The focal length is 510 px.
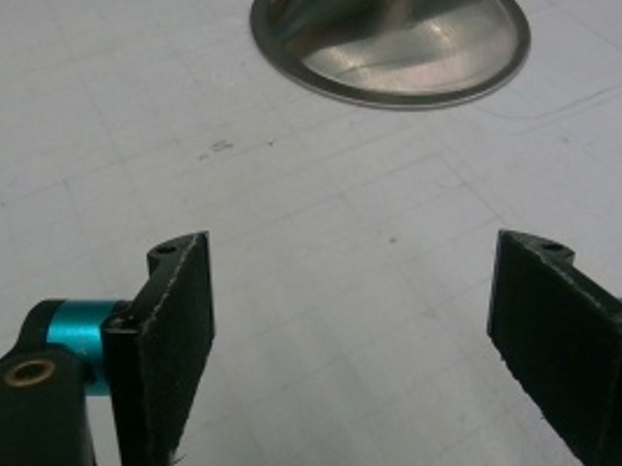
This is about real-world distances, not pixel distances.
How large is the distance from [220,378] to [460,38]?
0.665 ft

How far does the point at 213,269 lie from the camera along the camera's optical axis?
0.179m

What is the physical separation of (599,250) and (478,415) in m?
0.083

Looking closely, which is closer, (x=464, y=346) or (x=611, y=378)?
(x=611, y=378)

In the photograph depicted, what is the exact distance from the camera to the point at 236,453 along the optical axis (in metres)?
0.142

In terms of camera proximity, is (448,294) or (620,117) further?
(620,117)

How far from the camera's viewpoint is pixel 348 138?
8.71 inches

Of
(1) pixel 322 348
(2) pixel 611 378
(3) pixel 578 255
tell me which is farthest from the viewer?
(3) pixel 578 255

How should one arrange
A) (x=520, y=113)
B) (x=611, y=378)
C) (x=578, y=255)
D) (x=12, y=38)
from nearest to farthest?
(x=611, y=378) → (x=578, y=255) → (x=520, y=113) → (x=12, y=38)

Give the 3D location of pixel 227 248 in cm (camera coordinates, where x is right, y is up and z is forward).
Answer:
(-3.1, -0.6, 18.5)

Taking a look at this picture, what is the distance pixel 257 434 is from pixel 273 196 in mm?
91

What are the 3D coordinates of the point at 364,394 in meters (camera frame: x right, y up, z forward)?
(0.016, -0.049, 0.153)

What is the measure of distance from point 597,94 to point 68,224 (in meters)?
0.242

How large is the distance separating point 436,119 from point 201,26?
0.134 metres

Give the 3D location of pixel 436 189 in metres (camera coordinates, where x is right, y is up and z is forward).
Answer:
(0.050, 0.017, 0.204)

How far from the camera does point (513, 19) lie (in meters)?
0.272

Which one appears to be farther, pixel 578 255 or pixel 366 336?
pixel 578 255

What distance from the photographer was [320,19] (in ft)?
0.869

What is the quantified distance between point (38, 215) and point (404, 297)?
0.461ft

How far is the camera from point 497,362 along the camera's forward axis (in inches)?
6.32

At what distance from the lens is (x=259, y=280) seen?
177mm

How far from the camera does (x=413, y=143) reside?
0.722 feet

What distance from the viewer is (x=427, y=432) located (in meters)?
0.147
